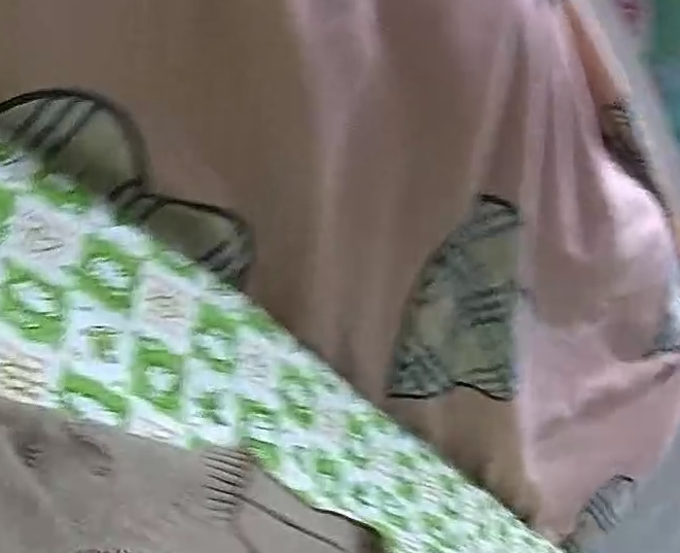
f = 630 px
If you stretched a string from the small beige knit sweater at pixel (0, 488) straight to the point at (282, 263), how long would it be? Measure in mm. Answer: approximately 285 mm
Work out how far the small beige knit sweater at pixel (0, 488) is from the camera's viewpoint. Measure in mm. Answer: approximately 165 mm
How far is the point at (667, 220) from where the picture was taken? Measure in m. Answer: approximately 0.735 m
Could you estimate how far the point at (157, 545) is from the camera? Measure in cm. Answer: approximately 22.2 cm
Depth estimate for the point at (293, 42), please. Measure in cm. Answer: approximately 33.9 cm
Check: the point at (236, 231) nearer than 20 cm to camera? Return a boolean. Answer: false
